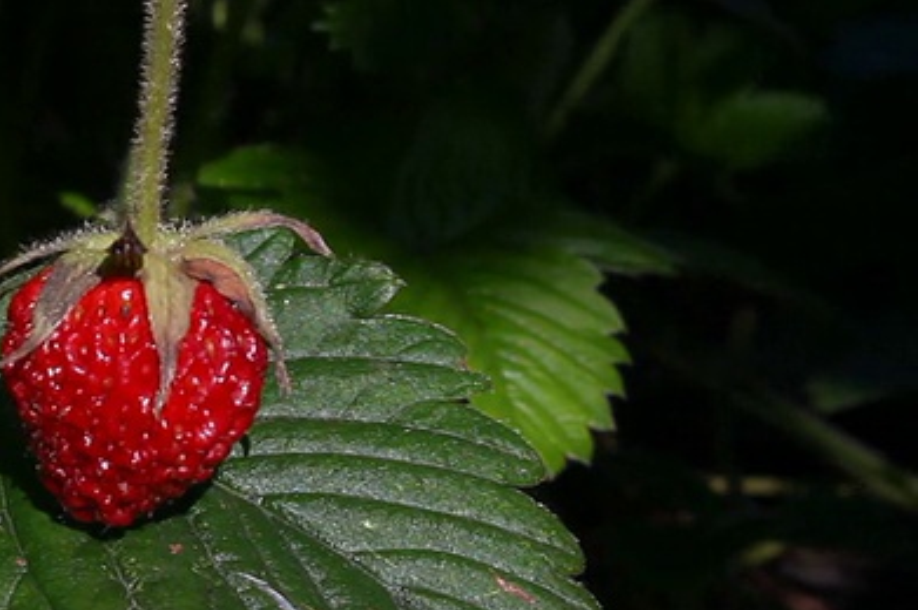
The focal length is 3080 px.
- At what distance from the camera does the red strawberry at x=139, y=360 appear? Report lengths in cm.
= 16.2
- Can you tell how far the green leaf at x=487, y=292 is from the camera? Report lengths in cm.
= 21.8
